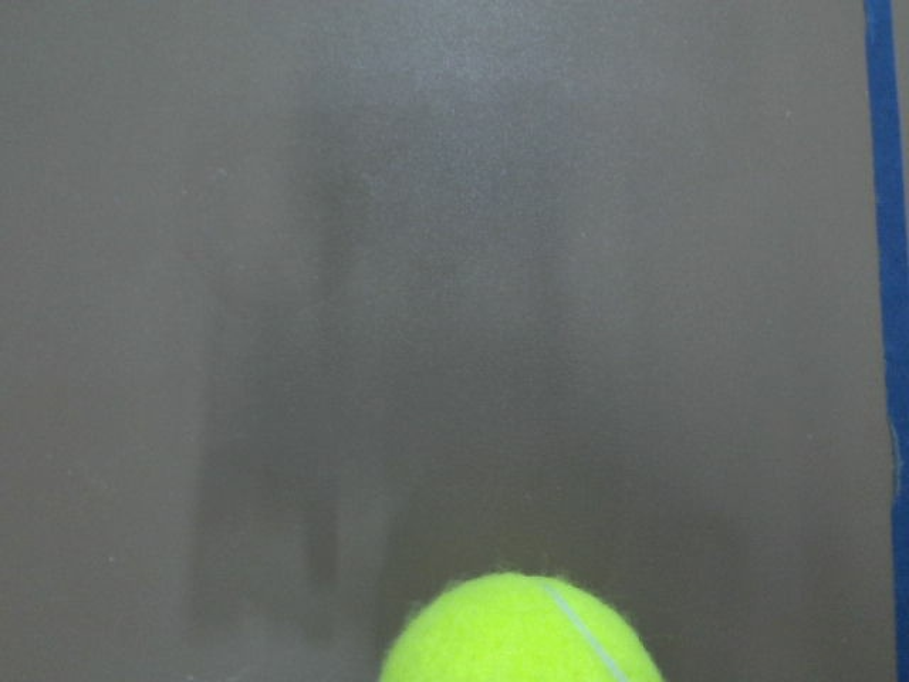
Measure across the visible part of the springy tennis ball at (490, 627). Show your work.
Real span ≈ 5.5 cm
Opposite edges: (406, 627), (631, 627)
Span in pixels = 631 − 406 = 225 px
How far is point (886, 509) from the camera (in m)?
0.201
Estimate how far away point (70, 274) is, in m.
0.203
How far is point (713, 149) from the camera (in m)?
0.219
